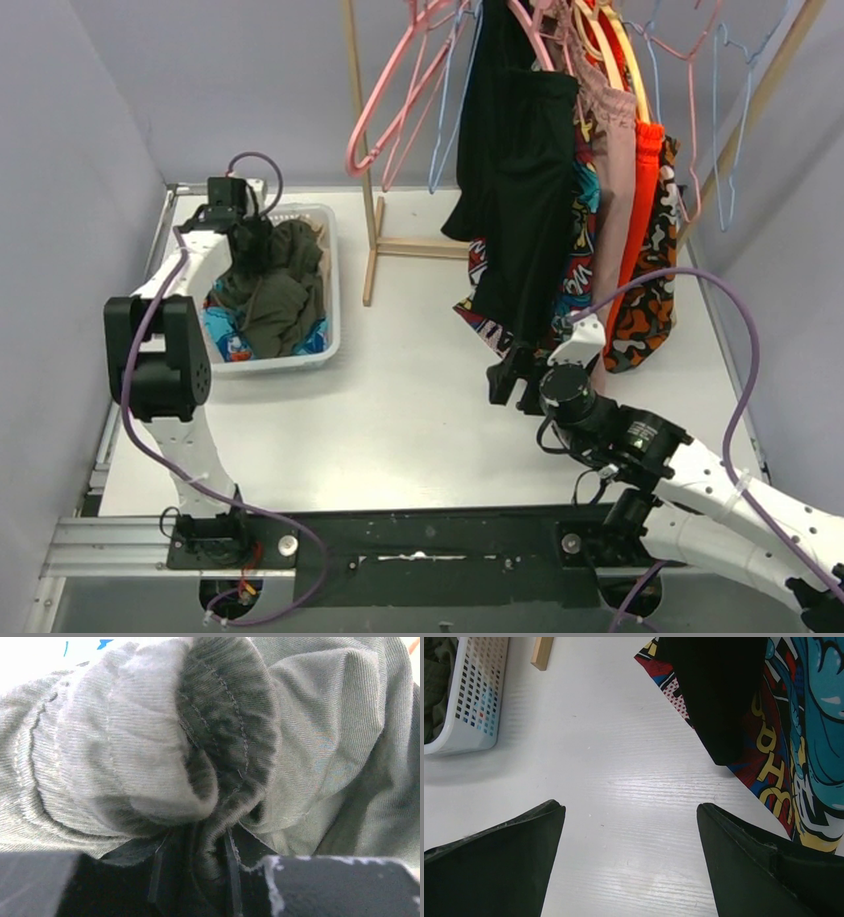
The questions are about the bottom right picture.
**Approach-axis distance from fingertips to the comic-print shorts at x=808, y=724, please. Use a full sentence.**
Looking down the gripper's axis, the fingertips are behind the comic-print shorts at x=808, y=724 by 2.0 cm.

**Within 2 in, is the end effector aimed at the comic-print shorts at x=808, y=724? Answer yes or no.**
No

